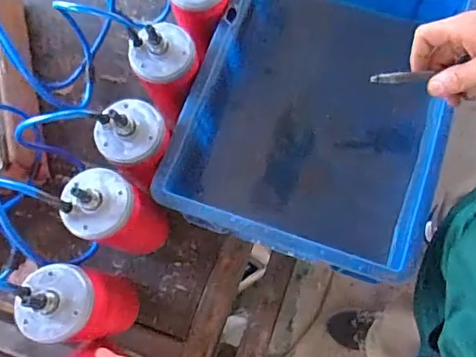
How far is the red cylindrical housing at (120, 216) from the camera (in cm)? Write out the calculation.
Endpoints: (60, 194), (169, 228)
Real size ≈ 13.5 cm
Size in the image = √((169 - 60)² + (228 - 194)²) = 114 px
Focal length ≈ 480 px
Depth = focal length × real size / size in the image = 480 × 13.5 / 114 = 56.8 cm
